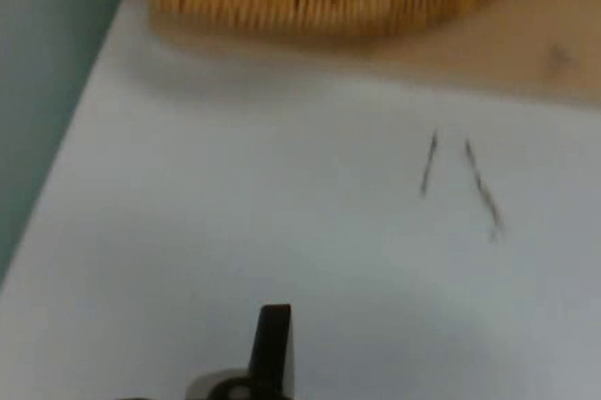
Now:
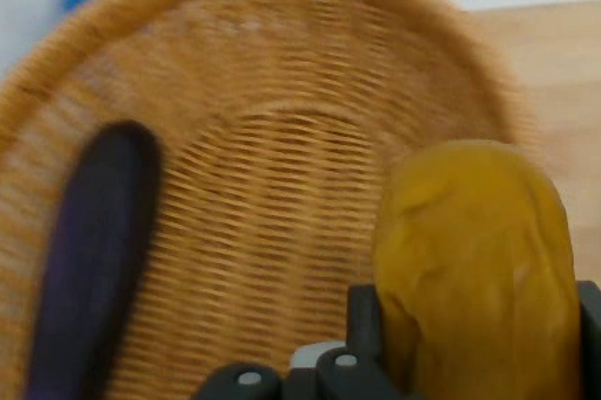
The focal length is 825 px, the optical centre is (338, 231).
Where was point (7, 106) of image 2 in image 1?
out of view
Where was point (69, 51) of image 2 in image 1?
out of view
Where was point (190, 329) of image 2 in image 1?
out of view
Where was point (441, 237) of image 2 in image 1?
out of view
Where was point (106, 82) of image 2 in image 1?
out of view
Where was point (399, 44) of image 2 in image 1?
out of view
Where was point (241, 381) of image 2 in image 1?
on the gripper
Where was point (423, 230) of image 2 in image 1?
out of view
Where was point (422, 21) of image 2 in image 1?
out of view
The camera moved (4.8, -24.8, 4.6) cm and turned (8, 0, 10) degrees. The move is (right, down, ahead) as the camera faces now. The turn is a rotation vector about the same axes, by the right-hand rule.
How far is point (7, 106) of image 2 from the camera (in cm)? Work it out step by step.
Same point in image 1: out of view, so can't triangulate
Depth by eye ≈ 38.6 cm
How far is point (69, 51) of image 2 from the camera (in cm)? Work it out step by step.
Same point in image 1: out of view, so can't triangulate
Depth by eye ≈ 39.4 cm
